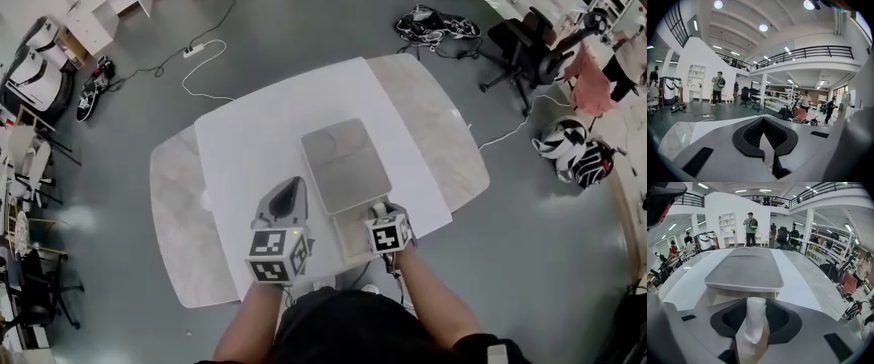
Input: Is the point at (786, 231) located more distant from the camera compared to the backpack near (753, 223)?
Output: Yes.
Input: Estimate how far from the lens the point at (805, 221) is.
Output: 3.63 metres.
Input: Looking at this photo, what's the depth of the point at (708, 222)?
Output: 2.19 metres.
Input: In terms of depth, which comes first from the camera: the point at (734, 233) or the point at (706, 242)?
Output: The point at (706, 242).
Input: Can you tell how far the point at (809, 256) is from the camera?
Output: 2.80 metres.
Input: Guess how far the point at (712, 242) is from the lens.
Output: 2.58 metres.
